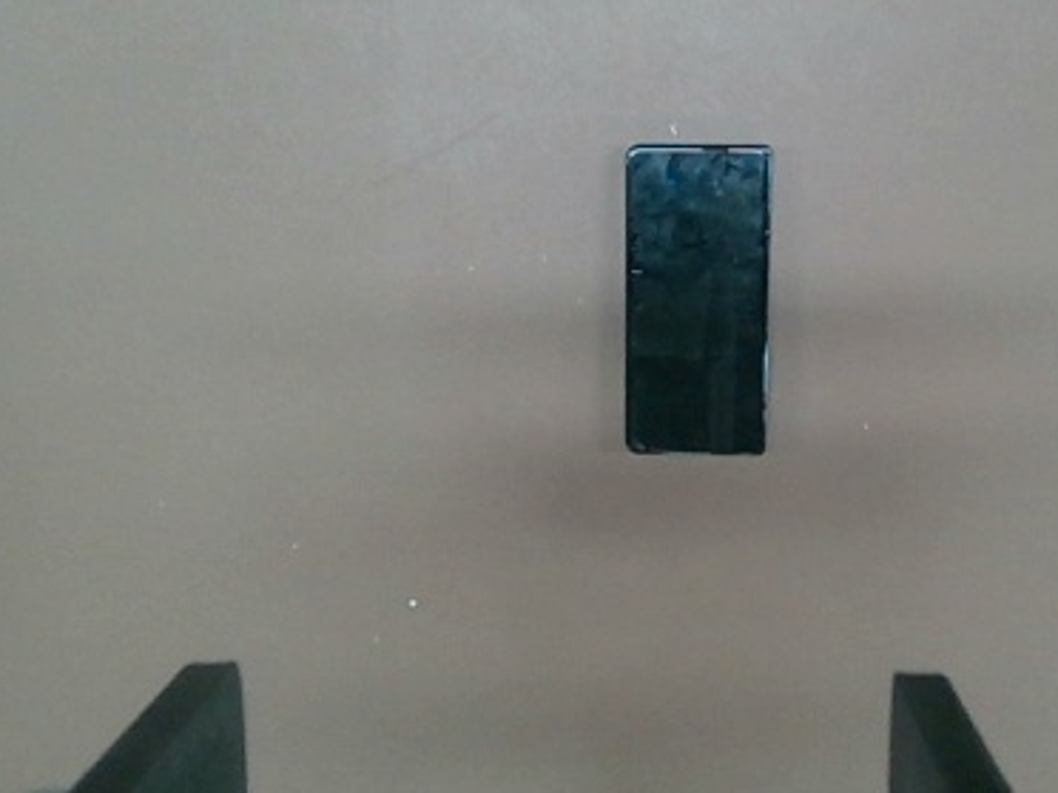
How much jaw opening does the phone at (695,200) require? Answer in metres. Return JSON. -> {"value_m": 0.070}
Please report the distance between the lens and the phone at (695,200). Answer in metres. Return JSON. -> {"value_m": 0.551}
The phone at (695,200): how long? Answer in metres. Return JSON. -> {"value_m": 0.155}
